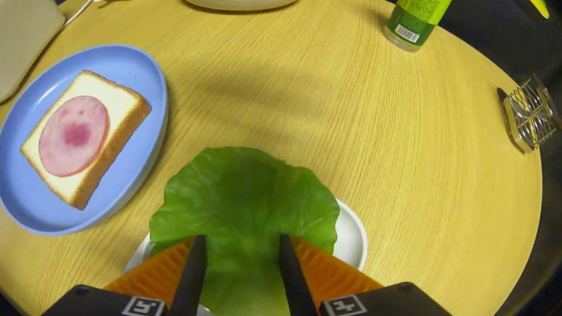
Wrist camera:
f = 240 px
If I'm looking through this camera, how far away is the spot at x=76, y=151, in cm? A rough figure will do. Somewhere near 13 centimetres.
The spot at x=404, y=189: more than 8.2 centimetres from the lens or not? Yes
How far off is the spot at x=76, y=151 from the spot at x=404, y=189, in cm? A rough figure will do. Around 27 centimetres.
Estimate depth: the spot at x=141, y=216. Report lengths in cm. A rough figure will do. The camera is 15 centimetres from the spot at x=141, y=216.
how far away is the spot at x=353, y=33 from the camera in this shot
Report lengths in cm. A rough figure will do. Around 27 centimetres.
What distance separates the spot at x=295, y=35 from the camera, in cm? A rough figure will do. It's 25 centimetres away.
